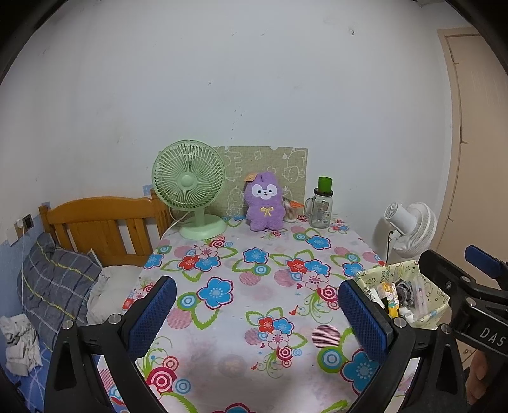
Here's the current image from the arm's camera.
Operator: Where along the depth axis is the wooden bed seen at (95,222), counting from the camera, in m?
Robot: 0.709 m.
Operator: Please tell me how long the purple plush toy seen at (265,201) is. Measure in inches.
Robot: 8.7 in.
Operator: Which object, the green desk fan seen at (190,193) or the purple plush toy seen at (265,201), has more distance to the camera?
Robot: The purple plush toy.
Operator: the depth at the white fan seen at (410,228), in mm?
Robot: 702 mm.
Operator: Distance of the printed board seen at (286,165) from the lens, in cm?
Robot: 74.8 cm.
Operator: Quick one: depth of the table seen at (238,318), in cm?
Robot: 35.4 cm.
